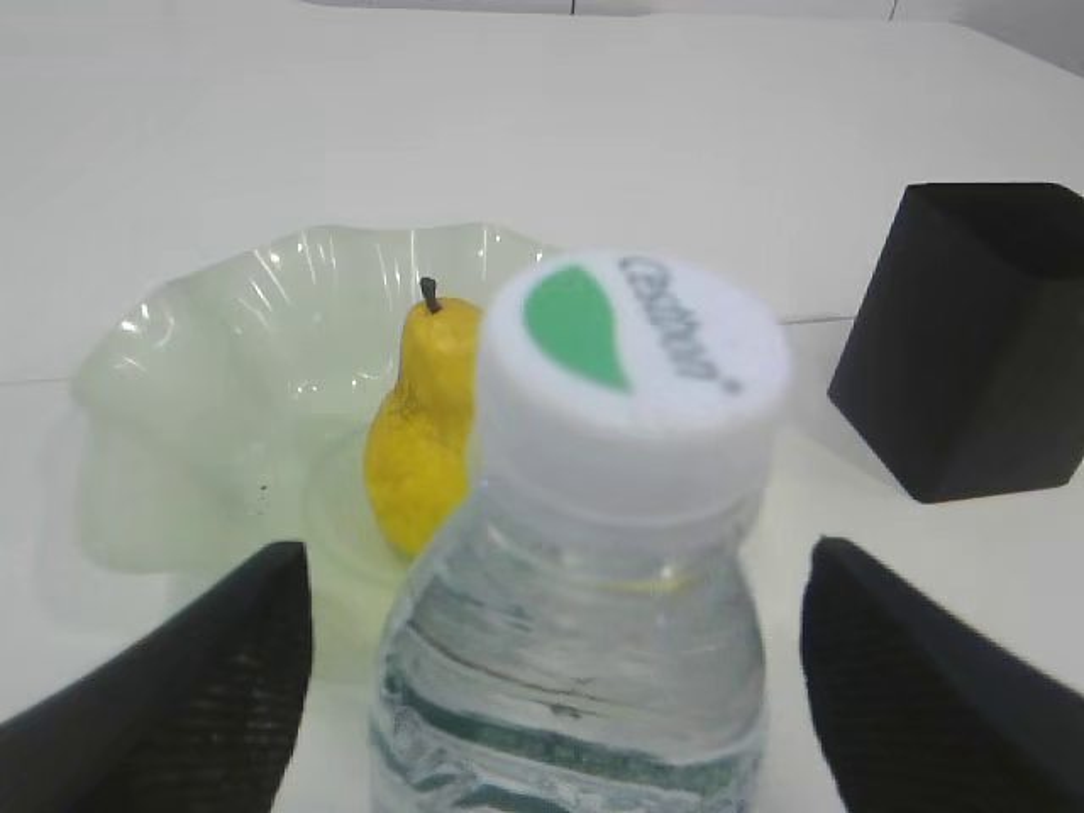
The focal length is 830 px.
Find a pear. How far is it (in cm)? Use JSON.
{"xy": [415, 447], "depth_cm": 25.4}
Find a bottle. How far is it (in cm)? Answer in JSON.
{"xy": [569, 661], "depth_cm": 9.4}
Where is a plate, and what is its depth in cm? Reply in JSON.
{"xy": [231, 397], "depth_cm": 30.5}
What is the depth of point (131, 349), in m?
0.279
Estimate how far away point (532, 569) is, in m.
0.090
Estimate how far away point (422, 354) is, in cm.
24.6
